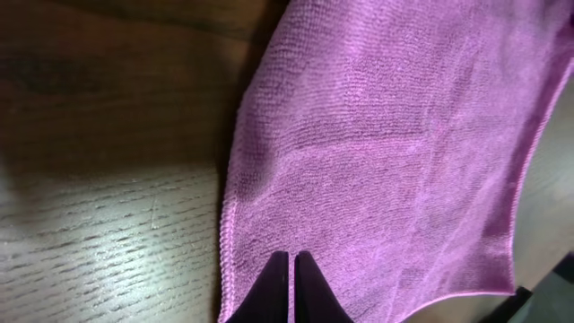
What move in the gripper's own frame would carry the fingertips to the soft lilac cloth at (399, 99)? Answer in a sentence.
5.8 centimetres to the right, 3.5 centimetres up and 8.0 centimetres forward to get there.

